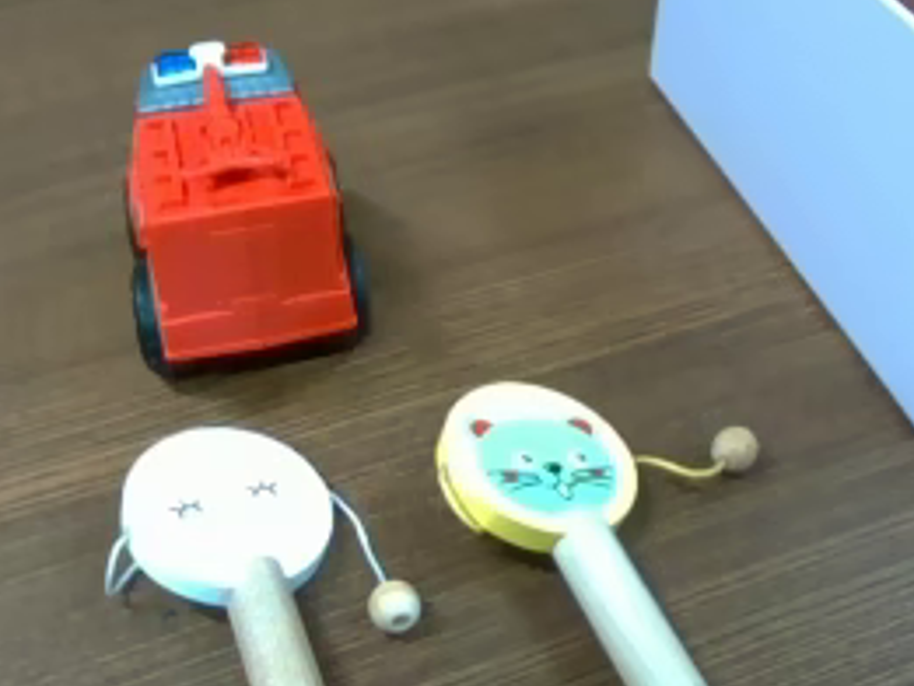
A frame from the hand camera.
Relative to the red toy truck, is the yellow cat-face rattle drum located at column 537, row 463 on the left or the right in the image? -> Right.
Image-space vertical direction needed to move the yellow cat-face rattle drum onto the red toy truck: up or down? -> Up.
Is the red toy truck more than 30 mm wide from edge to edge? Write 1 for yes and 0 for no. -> 1
